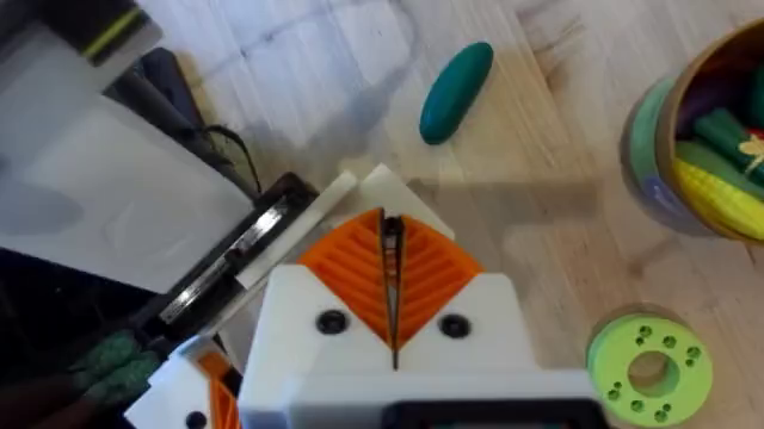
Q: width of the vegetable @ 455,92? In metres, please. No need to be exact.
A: About 0.04 m, judging by the image.
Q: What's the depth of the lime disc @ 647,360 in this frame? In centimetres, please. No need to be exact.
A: About 36 cm from the camera.
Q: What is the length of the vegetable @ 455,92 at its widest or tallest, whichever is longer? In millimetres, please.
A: Around 89 mm long.
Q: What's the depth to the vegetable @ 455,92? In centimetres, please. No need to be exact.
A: The camera is 34 cm from the vegetable @ 455,92.
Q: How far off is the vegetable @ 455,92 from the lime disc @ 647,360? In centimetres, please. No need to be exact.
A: The distance is about 27 cm.
